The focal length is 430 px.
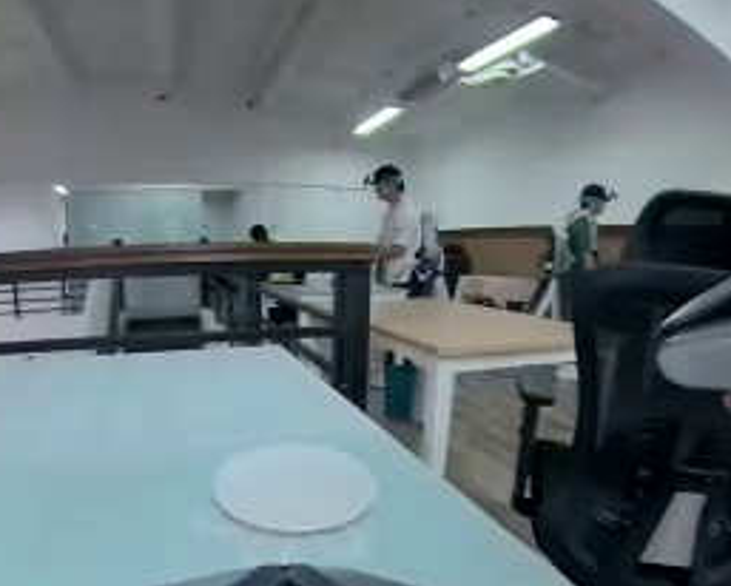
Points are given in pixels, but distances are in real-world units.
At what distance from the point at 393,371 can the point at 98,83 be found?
538.4cm

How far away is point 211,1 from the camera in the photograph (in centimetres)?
376.9

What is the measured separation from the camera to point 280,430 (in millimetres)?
503

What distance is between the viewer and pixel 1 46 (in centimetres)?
353.1

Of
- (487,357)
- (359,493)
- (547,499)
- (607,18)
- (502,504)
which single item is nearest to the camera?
(359,493)

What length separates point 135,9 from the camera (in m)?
3.67

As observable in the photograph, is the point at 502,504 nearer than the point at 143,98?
Yes

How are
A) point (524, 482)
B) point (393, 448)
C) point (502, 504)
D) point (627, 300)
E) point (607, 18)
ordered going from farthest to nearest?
point (607, 18)
point (502, 504)
point (524, 482)
point (627, 300)
point (393, 448)

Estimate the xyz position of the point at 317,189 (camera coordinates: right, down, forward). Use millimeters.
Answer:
(-666, -1505, 6139)

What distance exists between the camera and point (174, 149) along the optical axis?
17.381 feet

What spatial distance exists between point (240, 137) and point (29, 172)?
9.474 feet

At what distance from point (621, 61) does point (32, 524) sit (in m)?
5.42

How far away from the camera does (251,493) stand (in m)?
0.35

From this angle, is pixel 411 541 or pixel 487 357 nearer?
pixel 411 541

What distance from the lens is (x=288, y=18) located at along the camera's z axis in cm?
405.9

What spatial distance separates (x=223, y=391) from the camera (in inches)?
25.04

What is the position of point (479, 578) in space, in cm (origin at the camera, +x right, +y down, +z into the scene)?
(8.9, 19.9, 26.7)

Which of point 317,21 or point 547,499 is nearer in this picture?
point 547,499

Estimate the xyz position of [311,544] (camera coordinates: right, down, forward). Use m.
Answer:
(-0.036, 0.193, 0.292)

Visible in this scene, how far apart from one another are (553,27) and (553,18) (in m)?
0.09

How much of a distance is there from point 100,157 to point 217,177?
1.59 m

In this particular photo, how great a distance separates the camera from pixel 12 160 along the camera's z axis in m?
4.39

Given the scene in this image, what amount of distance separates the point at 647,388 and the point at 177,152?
5.87 metres
